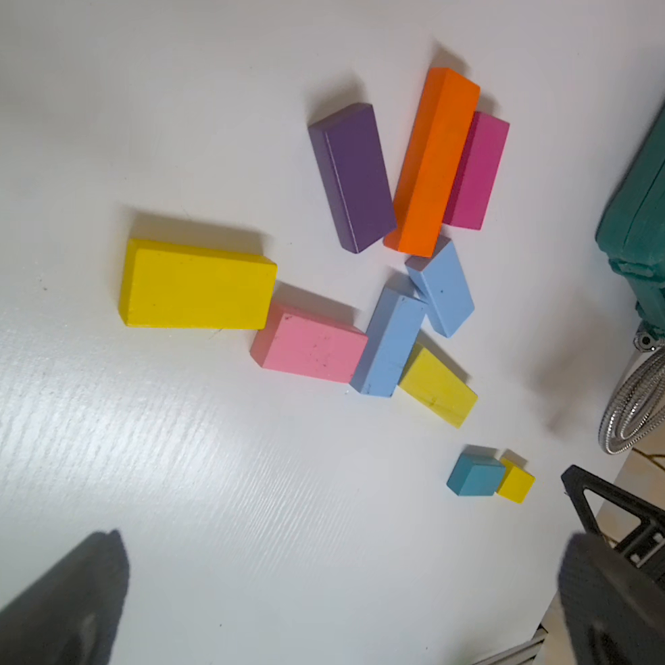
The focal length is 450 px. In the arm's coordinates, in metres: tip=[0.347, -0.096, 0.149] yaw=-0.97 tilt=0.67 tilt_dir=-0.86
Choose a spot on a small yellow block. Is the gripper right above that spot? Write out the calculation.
Small yellow block: pixel (185, 286)
Where the gripper would land: (150, 324)
Gap right in the picture ~ 0.012 m
Gap up in the picture ~ 0.018 m
Picture right, in the arm's axes = (cos(yaw), sin(yaw)) = (cos(-0.97), sin(-0.97)) = (0.565, -0.825)
Picture up, in the arm's axes = (-sin(yaw), cos(yaw)) = (0.825, 0.565)
Move = gap right * picture right + gap up * picture up = 0.012 * (0.565, -0.825) + 0.018 * (0.825, 0.565) = (0.022, 0.000) m
Goal = tip + move = (0.347, -0.096) + (0.022, 0.000) = (0.369, -0.096) m
Distance to move = sqrt(0.022**2 + 0.000**2) = 0.022 m
Lined up (within 0.02 m)? 0.022 >= 0.02, so no
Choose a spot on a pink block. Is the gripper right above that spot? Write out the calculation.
Pink block: pixel (482, 154)
Where the gripper would land: (150, 324)
Gap right in the picture ~ 0.184 m
Gap up in the picture ~ 0.055 m
Picture right, in the arm's axes = (cos(yaw), sin(yaw)) = (cos(-0.97), sin(-0.97)) = (0.565, -0.825)
Picture up, in the arm's axes = (-sin(yaw), cos(yaw)) = (0.825, 0.565)
Move = gap right * picture right + gap up * picture up = 0.184 * (0.565, -0.825) + 0.055 * (0.825, 0.565) = (0.149, -0.121) m
Goal = tip + move = (0.347, -0.096) + (0.149, -0.121) = (0.496, -0.217) m
Distance to move = sqrt(0.149**2 + (-0.121)**2) = 0.192 m
Lined up (within 0.02 m)? 0.192 >= 0.02, so no
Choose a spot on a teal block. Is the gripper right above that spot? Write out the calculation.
Teal block: pixel (478, 472)
Where the gripper would land: (150, 324)
Gap right in the picture ~ 0.230 m
Gap up in the picture ~ -0.190 m
Picture right, in the arm's axes = (cos(yaw), sin(yaw)) = (cos(-0.97), sin(-0.97)) = (0.565, -0.825)
Picture up, in the arm's axes = (-sin(yaw), cos(yaw)) = (0.825, 0.565)
Move = gap right * picture right + gap up * picture up = 0.230 * (0.565, -0.825) + (-0.190) * (0.825, 0.565) = (-0.027, -0.297) m
Goal = tip + move = (0.347, -0.096) + (-0.027, -0.297) = (0.320, -0.393) m
Distance to move = sqrt((-0.027)**2 + (-0.297)**2) = 0.298 m
Lined up (within 0.02 m)? 0.298 >= 0.02, so no
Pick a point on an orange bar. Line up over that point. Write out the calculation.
Orange bar: pixel (451, 94)
Where the gripper would land: (150, 324)
Gap right in the picture ~ 0.156 m
Gap up in the picture ~ 0.084 m
Picture right, in the arm's axes = (cos(yaw), sin(yaw)) = (cos(-0.97), sin(-0.97)) = (0.565, -0.825)
Picture up, in the arm's axes = (-sin(yaw), cos(yaw)) = (0.825, 0.565)
Move = gap right * picture right + gap up * picture up = 0.156 * (0.565, -0.825) + 0.084 * (0.825, 0.565) = (0.157, -0.081) m
Goal = tip + move = (0.347, -0.096) + (0.157, -0.081) = (0.504, -0.177) m
Distance to move = sqrt(0.157**2 + (-0.081)**2) = 0.177 m
Lined up before the move (within 0.02 m)? 0.177 >= 0.02, so no
